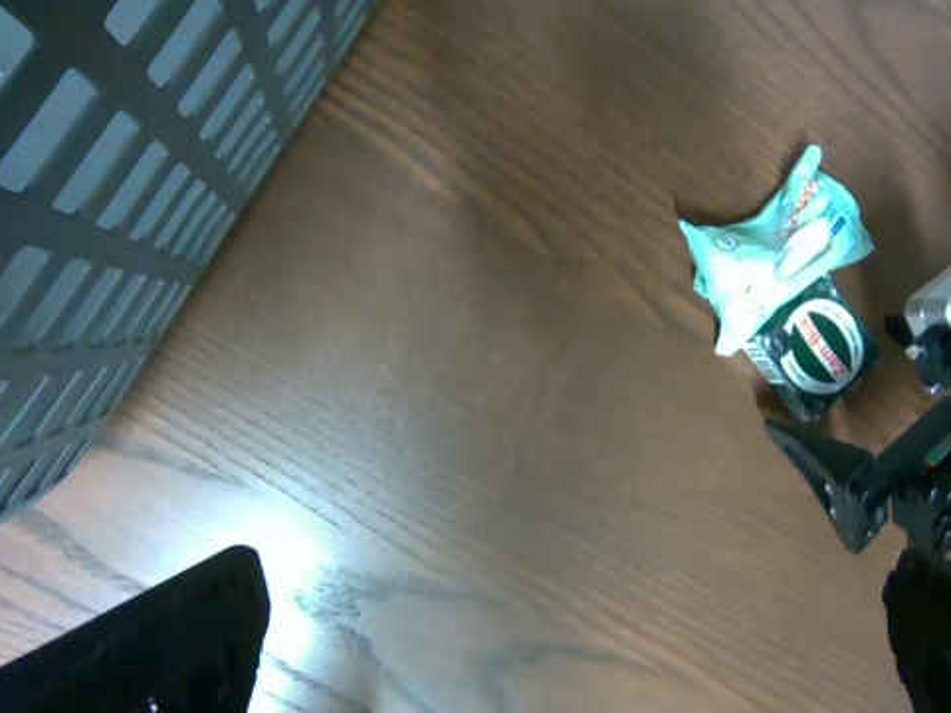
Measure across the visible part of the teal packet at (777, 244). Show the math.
Real span ≈ 10.6 cm
Edge pixels: (697, 292), (855, 200)
Span in pixels = √((855 - 697)² + (292 - 200)²) = 183 px
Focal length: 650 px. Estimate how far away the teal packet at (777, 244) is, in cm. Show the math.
Depth = focal length × real span / span in pixels = 650 × 10.6 / 183 = 37.7 cm
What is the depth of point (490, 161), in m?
0.354
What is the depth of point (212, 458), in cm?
32.1
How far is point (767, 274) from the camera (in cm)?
35.3
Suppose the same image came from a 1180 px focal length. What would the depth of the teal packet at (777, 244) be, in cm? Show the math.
Depth = focal length × real span / span in pixels = 1180 × 10.6 / 183 = 68.3 cm
